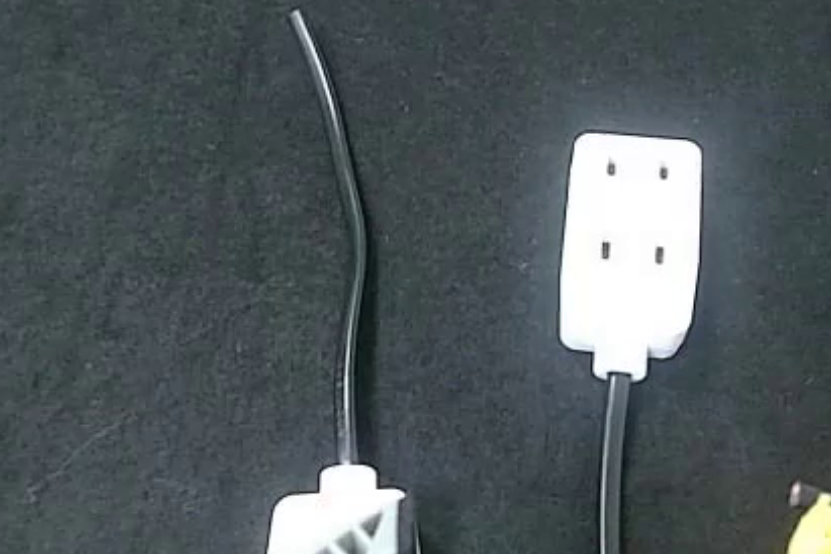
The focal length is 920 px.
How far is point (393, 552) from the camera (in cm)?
11.6
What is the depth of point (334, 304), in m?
0.21
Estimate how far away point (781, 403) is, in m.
0.20
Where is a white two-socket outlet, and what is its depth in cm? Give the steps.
Location: (631, 235)
Endpoints: (621, 370), (641, 137)
Span in pixels = √((641 − 621)² + (370 − 137)²) = 234 px
Actual span ≈ 5.3 cm
Distance from the camera = focal length × actual span ÷ span in pixels = 920 × 5.3 ÷ 234 = 20.8 cm
